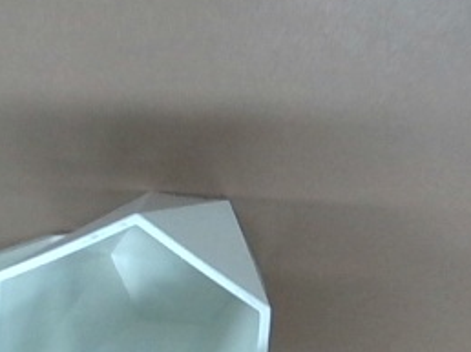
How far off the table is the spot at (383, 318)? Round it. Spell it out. Zero centimetres.
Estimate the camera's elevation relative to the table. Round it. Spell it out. Twenty-eight centimetres.
